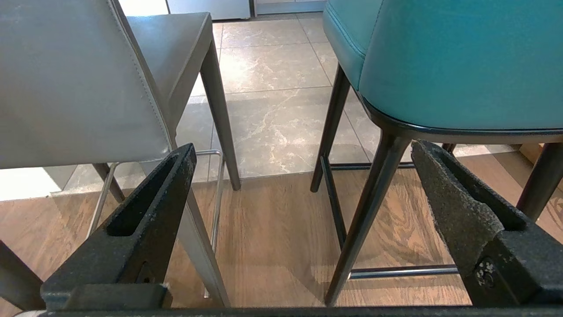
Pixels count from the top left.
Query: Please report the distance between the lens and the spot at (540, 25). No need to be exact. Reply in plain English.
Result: The estimated depth of the spot at (540, 25) from the camera is 0.24 metres.
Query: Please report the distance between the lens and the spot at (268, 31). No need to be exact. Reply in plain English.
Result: The estimated depth of the spot at (268, 31) from the camera is 2.02 metres.
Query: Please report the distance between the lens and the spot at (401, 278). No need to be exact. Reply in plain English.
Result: The estimated depth of the spot at (401, 278) from the camera is 0.75 metres.
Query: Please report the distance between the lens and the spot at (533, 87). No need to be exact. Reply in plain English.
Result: The estimated depth of the spot at (533, 87) from the camera is 0.28 metres.
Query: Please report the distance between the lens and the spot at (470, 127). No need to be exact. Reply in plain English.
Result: The estimated depth of the spot at (470, 127) from the camera is 0.32 metres.
